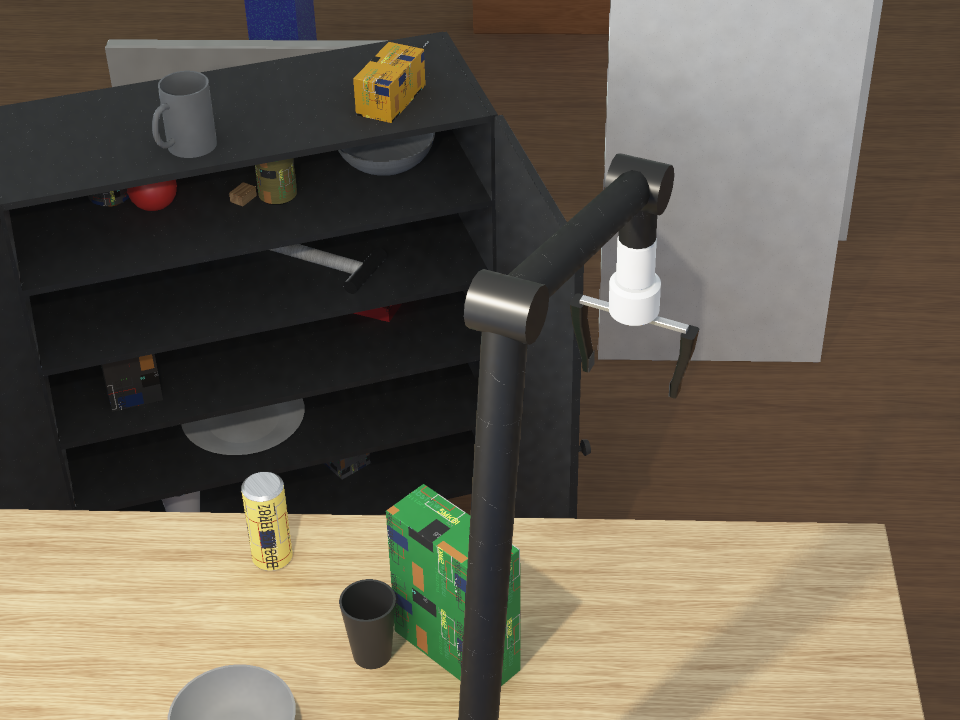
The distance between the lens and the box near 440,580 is 6 ft.
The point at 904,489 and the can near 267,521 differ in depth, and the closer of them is the can near 267,521.
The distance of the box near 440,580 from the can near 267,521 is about 1 ft.
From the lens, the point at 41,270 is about 9 ft away.
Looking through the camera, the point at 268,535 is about 7 ft away.
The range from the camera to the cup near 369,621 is 6 ft.
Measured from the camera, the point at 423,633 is 7 ft away.
